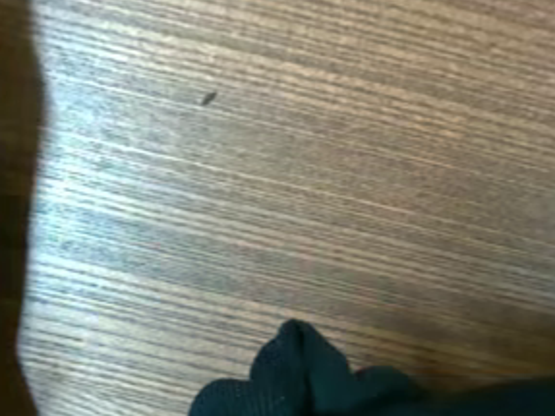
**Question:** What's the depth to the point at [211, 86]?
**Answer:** 17.8 cm

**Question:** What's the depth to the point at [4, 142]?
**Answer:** 17.8 cm

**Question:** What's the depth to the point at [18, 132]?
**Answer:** 17.8 cm

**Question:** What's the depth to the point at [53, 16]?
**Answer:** 17.9 cm

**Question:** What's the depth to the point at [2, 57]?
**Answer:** 17.9 cm

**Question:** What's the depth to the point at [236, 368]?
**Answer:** 17.5 cm

